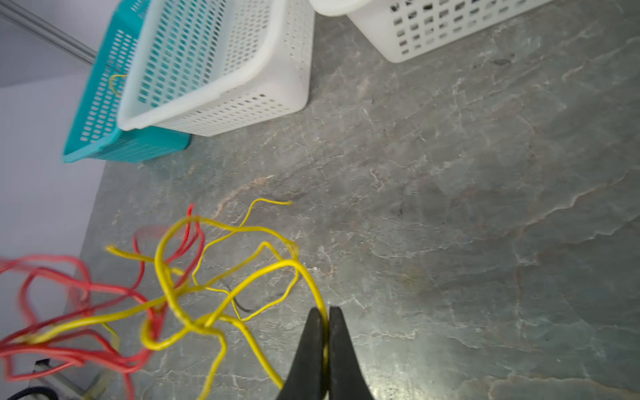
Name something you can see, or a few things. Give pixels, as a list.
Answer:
- yellow cable (304, 270)

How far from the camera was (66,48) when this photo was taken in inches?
23.67

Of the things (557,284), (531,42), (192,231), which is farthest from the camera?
(192,231)

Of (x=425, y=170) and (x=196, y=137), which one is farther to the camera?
(x=196, y=137)

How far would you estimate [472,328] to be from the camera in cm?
15.5

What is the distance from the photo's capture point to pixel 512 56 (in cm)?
18.3

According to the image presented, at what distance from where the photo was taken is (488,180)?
17.1 centimetres

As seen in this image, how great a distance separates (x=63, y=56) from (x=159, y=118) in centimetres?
69.9

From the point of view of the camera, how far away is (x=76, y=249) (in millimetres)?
548

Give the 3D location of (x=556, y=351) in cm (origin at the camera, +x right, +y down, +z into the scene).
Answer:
(13.9, 9.0, 13.4)

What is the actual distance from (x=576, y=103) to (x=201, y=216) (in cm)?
41.0

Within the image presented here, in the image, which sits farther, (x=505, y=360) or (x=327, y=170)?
(x=327, y=170)

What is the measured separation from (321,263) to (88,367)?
0.493 m

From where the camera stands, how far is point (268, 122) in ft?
1.018

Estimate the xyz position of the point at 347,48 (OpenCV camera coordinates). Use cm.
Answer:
(2.8, -16.3, 27.1)

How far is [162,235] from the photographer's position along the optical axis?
374 millimetres

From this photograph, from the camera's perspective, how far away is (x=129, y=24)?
1.660ft

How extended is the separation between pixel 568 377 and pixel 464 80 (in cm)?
20.4
